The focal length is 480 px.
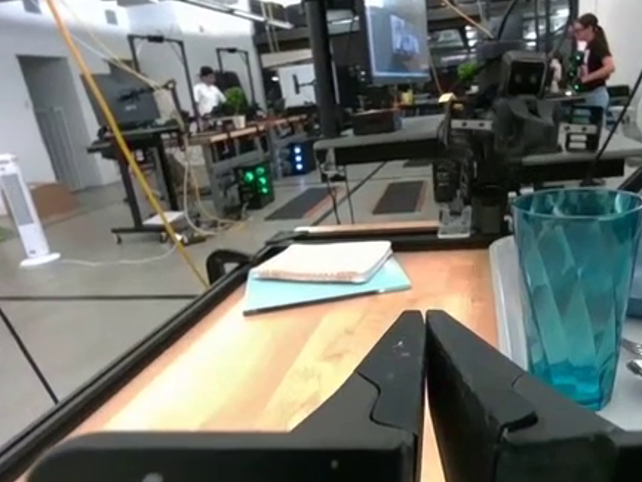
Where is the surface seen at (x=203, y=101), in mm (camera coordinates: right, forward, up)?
(-1172, 5139, 1419)

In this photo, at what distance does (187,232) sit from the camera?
184.35 inches

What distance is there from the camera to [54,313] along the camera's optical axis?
10.569ft

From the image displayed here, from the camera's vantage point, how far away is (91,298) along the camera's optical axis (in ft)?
11.14

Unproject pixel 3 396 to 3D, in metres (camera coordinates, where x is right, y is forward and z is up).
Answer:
(-1.395, 2.293, -0.694)

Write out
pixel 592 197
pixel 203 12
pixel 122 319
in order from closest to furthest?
pixel 592 197
pixel 122 319
pixel 203 12

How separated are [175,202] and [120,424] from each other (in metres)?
4.93

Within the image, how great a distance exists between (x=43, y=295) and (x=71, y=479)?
4.03 meters

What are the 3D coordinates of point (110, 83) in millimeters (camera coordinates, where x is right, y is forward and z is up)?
(-1851, 4580, 1396)

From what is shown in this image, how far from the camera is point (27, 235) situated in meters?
4.42

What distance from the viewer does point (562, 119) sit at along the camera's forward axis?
0.54 meters

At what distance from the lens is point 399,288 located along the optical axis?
623 mm

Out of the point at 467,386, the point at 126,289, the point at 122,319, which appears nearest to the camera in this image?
the point at 467,386

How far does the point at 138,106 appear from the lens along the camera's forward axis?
4.76 metres

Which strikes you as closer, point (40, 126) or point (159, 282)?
point (159, 282)

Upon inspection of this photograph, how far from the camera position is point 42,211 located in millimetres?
5657

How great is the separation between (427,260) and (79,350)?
2.43 metres

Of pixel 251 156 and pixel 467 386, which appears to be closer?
pixel 467 386

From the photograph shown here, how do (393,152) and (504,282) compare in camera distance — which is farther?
(393,152)

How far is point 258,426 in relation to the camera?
0.40 m

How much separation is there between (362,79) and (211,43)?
5208 millimetres

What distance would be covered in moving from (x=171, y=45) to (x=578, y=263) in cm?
596.9

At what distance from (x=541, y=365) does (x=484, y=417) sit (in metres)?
0.34
